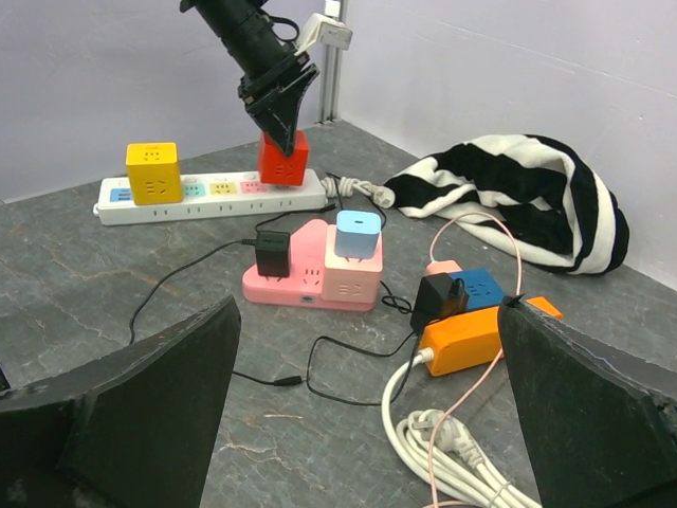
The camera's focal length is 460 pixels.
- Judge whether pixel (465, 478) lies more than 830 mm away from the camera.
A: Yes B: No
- B
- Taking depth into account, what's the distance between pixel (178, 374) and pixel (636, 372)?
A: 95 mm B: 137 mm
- A
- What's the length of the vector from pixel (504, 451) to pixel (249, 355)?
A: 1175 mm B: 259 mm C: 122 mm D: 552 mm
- B
